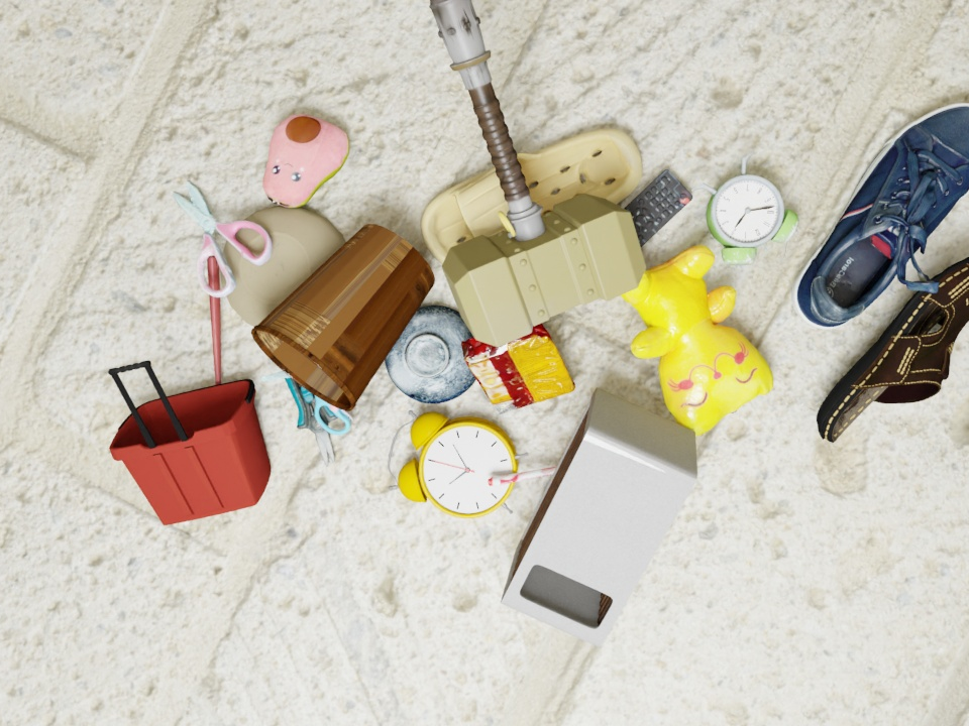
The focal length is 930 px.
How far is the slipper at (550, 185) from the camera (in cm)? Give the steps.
Edge pixels: (421, 228), (641, 155)
Real size across the line of sight: about 25.6 cm
Apparent size = sqrt((641 - 421)^2 + (228 - 155)^2) = 232 px
Depth = focal length * real size / apparent size = 930 * 25.6 / 232 = 102.6 cm
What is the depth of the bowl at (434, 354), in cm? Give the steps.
Edge pixels: (430, 305), (430, 403)
Real size across the line of sight: about 11.1 cm
Apparent size = 403 - 305 = 98 px
Depth = focal length * real size / apparent size = 930 * 11.1 / 98 = 105.3 cm
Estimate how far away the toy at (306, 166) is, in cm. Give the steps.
Edge pixels: (300, 114), (300, 207)
Real size across the line of sight: about 10.4 cm
Apparent size = 207 - 114 = 93 px
Depth = focal length * real size / apparent size = 930 * 10.4 / 93 = 104.0 cm
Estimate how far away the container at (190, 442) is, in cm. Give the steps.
Edge pixels: (150, 363), (150, 505)
Real size across the line of sight: about 15.4 cm
Apparent size = 505 - 363 = 142 px
Depth = focal length * real size / apparent size = 930 * 15.4 / 142 = 100.9 cm
